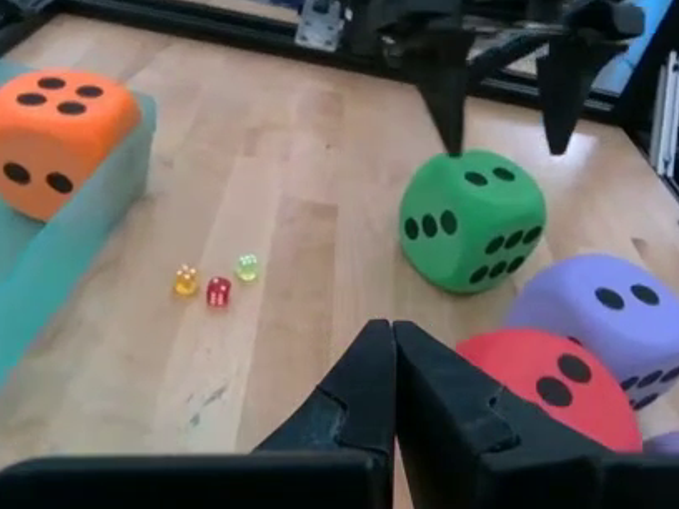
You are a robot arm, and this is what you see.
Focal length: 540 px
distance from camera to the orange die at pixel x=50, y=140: 31.9 cm
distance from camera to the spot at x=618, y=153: 63.4 cm
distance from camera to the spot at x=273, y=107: 55.2 cm
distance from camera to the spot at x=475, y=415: 6.7 cm
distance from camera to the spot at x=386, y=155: 52.6 cm
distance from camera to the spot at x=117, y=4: 62.8 cm
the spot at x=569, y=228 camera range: 49.4 cm
